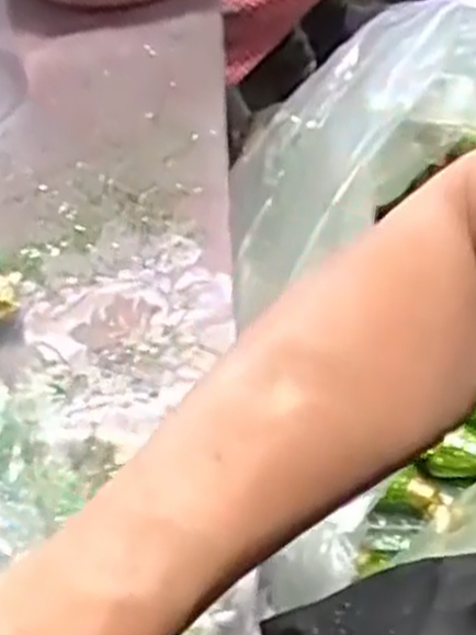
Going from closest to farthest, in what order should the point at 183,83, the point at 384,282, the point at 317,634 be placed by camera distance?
1. the point at 384,282
2. the point at 317,634
3. the point at 183,83

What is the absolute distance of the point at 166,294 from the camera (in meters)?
0.567

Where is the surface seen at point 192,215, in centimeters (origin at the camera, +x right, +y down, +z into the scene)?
(-3.1, -6.9, 61.5)

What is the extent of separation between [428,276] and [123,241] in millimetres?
353

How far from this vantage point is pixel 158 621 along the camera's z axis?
231 mm

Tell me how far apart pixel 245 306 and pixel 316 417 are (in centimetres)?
47.6

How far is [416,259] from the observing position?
0.277 metres

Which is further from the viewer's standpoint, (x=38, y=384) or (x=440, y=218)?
(x=38, y=384)

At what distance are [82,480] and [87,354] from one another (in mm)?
86

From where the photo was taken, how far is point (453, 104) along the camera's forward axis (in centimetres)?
77.5

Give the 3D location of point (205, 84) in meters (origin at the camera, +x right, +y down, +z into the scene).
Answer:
(-0.024, -0.178, 0.705)

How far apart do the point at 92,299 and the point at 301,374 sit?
322 mm

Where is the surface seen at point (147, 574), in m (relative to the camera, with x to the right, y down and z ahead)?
(-0.025, 0.069, 0.233)

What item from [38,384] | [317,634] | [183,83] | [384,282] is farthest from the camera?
[183,83]

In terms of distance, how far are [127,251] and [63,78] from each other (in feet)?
0.624

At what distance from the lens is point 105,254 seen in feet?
1.950

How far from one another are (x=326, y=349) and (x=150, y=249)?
34.2 centimetres

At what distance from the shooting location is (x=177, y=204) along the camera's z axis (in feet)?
2.035

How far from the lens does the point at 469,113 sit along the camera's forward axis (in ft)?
2.544

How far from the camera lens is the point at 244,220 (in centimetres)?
70.9

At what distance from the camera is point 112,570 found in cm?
23.5

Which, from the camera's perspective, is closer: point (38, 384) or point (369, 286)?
point (369, 286)

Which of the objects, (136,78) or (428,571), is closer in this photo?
(428,571)
